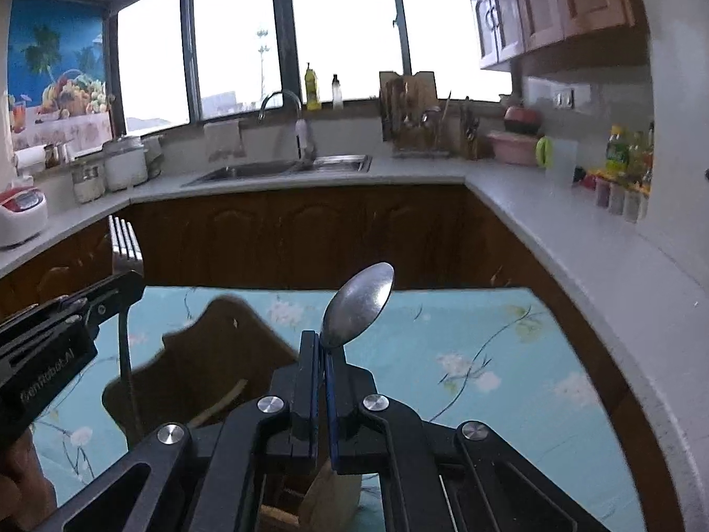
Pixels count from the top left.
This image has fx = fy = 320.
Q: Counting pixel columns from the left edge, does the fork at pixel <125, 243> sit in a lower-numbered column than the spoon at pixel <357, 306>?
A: yes
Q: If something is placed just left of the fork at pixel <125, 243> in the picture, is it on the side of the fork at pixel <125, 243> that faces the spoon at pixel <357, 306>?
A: no
